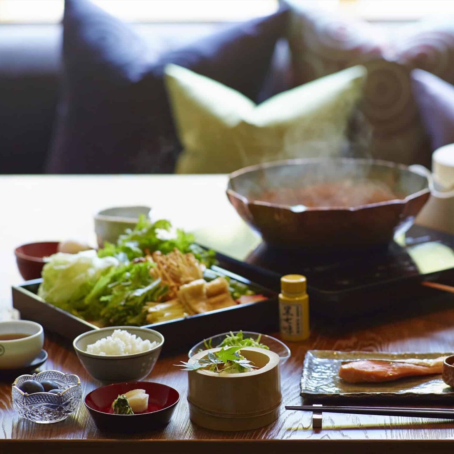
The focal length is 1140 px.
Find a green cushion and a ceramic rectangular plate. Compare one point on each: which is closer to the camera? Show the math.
Green cushion: pixel (259, 126), depth ≈ 246.0 cm
Ceramic rectangular plate: pixel (394, 390), depth ≈ 129.6 cm
Compare the depths: 129.6 < 246.0
Closer: ceramic rectangular plate
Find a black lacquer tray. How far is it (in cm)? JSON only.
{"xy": [370, 272], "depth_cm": 153.0}
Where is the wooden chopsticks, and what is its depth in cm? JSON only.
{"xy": [412, 413], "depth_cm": 125.5}
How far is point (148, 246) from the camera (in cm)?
158.6
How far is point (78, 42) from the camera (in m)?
2.575
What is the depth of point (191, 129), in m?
2.506
